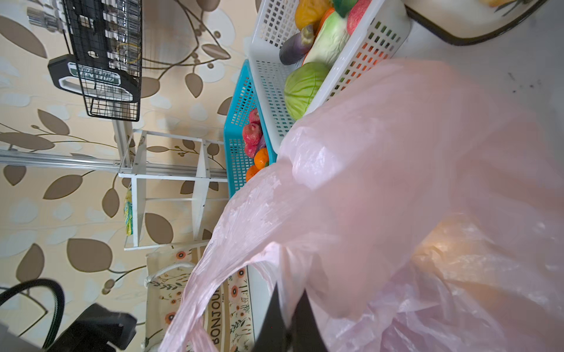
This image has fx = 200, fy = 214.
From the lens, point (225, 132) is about 26.4 inches away.
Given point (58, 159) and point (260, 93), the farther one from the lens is point (58, 159).
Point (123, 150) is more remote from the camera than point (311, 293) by 26.2 inches.
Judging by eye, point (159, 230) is 31.8 inches from the camera.
